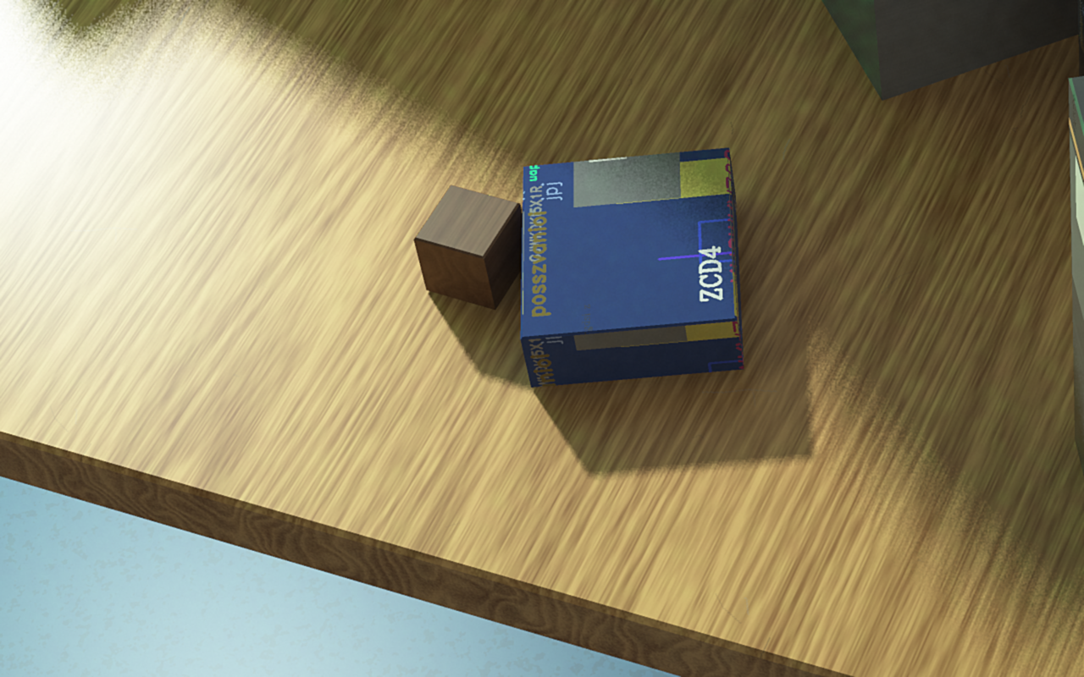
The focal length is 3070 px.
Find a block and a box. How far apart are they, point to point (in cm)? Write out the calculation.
Block: at (471, 246), depth ≈ 112.9 cm
Box: at (630, 268), depth ≈ 111.3 cm
Gap in the image plane ≈ 5.9 cm
Depth gap = 112.9 − 111.3 = 1.6 cm
Distance = √(gap in the image plane² + depth gap²) = √(5.9² + 1.6²) = 6.1 cm
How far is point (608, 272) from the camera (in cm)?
111.3
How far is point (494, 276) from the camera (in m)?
1.137
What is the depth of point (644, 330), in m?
1.094
